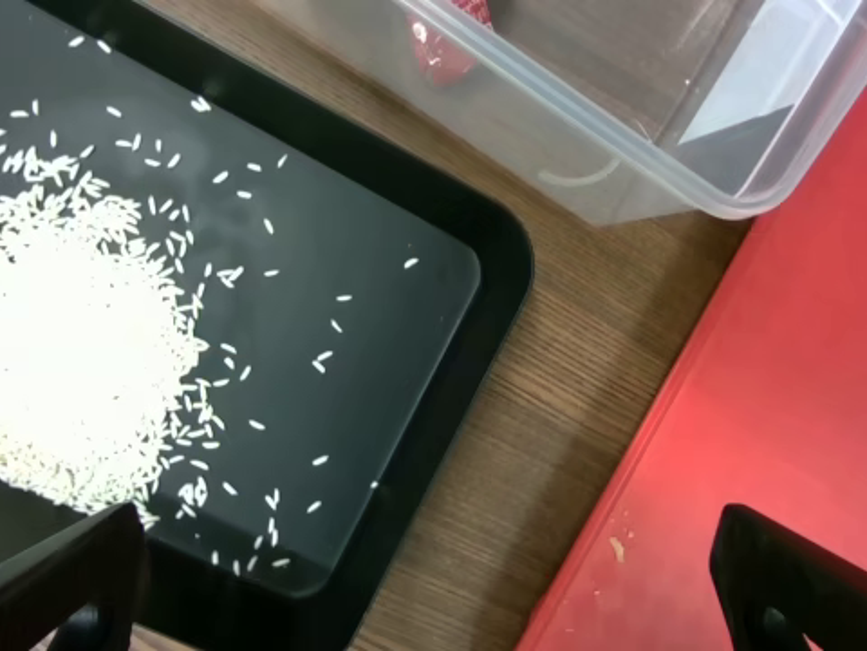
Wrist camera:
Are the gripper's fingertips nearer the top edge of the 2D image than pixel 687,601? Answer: Yes.
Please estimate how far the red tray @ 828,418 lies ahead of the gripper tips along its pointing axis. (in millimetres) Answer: That'd be 161 mm.
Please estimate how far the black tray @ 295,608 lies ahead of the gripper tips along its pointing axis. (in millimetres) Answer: That'd be 91 mm.
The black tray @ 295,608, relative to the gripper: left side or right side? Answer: Left, that's it.
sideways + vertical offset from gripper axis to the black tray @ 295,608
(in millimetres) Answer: Shift 56 mm left and 134 mm down.
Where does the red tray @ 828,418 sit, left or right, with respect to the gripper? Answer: I'm going with right.
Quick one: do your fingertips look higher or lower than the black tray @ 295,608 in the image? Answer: The fingertips are higher in the image.
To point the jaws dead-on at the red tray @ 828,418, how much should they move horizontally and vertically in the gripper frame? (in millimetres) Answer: Move the gripper 189 mm right and 90 mm down.
